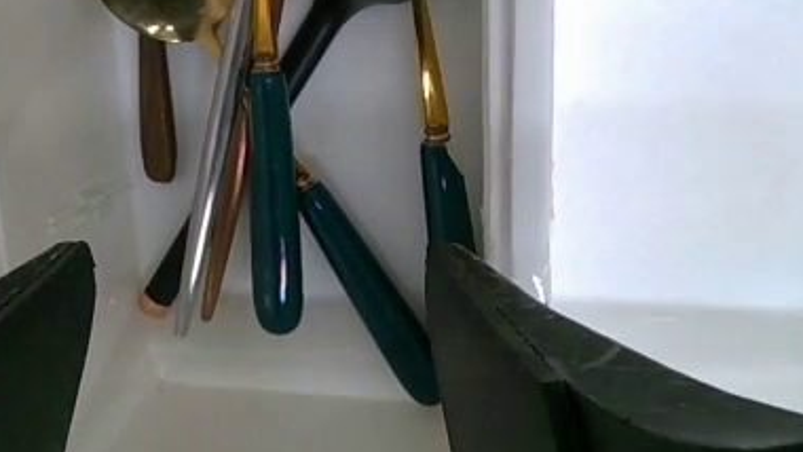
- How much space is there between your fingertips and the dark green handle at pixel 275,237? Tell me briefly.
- The distance from the fingertips to the dark green handle at pixel 275,237 is 10 cm.
